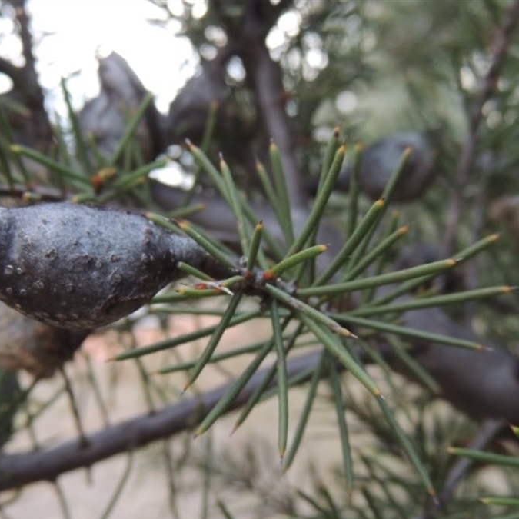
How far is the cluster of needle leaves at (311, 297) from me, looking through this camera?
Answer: about 15 centimetres
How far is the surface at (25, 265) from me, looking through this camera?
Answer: about 12 centimetres
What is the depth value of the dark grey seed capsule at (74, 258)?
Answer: about 12 centimetres
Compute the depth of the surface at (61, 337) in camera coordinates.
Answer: about 17 centimetres
